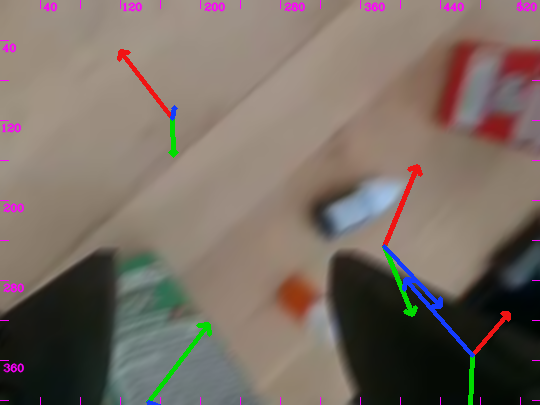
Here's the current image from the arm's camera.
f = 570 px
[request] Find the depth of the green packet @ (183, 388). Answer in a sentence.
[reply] The green packet @ (183, 388) has a depth from the camera of 17.3 centimetres.
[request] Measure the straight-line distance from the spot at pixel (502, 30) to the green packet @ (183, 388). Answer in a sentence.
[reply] As the crow flies, the spot at pixel (502, 30) to the green packet @ (183, 388) is 25.2 centimetres.
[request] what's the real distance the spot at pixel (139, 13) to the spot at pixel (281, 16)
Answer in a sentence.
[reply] Between the spot at pixel (139, 13) and the spot at pixel (281, 16), the distance is 6.5 centimetres.
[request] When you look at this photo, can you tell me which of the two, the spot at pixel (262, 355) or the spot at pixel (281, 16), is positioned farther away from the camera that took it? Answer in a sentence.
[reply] Of the spot at pixel (262, 355) and the spot at pixel (281, 16), the camera is farther from the spot at pixel (262, 355).
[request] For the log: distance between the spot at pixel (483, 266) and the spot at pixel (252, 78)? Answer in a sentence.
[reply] The direct distance between the spot at pixel (483, 266) and the spot at pixel (252, 78) works out to 20.8 centimetres.
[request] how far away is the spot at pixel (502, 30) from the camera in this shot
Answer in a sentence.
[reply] The spot at pixel (502, 30) lies at roughly 31.7 centimetres from the camera.
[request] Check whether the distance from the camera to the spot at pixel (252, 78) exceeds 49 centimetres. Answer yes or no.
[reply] no
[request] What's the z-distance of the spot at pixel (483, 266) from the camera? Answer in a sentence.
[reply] Along the camera's viewing axis, the spot at pixel (483, 266) is 37.7 centimetres out.
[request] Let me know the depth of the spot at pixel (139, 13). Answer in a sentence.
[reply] The range from the camera to the spot at pixel (139, 13) is 21.7 centimetres.
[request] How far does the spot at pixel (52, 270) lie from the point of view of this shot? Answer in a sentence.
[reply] The estimated depth of the spot at pixel (52, 270) from the camera is 23.4 centimetres.
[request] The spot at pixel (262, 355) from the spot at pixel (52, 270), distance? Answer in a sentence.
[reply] The actual distance between the spot at pixel (262, 355) and the spot at pixel (52, 270) is close to 12.8 centimetres.
